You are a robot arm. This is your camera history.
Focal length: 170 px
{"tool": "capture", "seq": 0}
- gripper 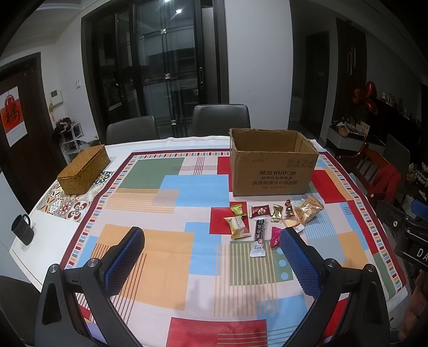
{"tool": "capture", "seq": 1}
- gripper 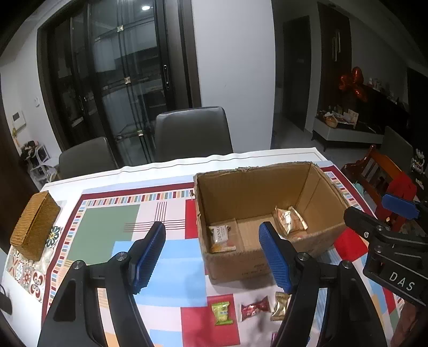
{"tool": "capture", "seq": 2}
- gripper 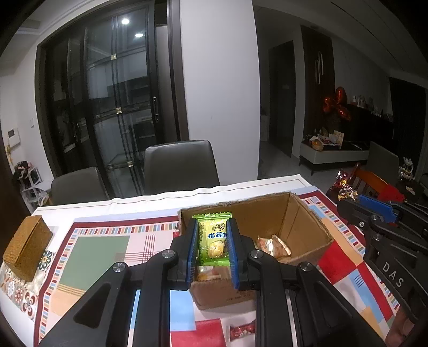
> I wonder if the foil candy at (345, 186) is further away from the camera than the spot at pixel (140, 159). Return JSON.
{"answer": false}
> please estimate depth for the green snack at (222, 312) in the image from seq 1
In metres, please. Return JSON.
{"answer_m": 0.209}
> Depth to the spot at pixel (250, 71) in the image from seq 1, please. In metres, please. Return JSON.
{"answer_m": 0.992}
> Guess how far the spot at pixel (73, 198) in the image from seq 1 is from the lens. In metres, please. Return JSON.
{"answer_m": 0.471}
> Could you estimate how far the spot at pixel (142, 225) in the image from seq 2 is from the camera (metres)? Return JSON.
{"answer_m": 0.466}
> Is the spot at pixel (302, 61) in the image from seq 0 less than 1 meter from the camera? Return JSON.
{"answer": false}
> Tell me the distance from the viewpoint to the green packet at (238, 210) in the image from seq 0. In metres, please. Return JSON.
{"answer_m": 0.414}
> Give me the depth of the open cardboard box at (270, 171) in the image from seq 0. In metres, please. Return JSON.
{"answer_m": 0.400}
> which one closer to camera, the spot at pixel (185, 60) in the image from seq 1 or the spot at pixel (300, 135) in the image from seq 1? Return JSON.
{"answer": "spot at pixel (185, 60) in the image from seq 1"}
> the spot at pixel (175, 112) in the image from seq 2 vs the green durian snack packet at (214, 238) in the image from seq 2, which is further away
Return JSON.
{"answer": "spot at pixel (175, 112) in the image from seq 2"}
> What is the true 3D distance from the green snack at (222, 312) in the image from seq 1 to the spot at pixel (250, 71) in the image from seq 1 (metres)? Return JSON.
{"answer_m": 1.317}
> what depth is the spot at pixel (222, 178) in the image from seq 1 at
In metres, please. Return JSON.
{"answer_m": 0.278}
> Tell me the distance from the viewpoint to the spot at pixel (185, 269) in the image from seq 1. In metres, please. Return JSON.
{"answer_m": 0.288}
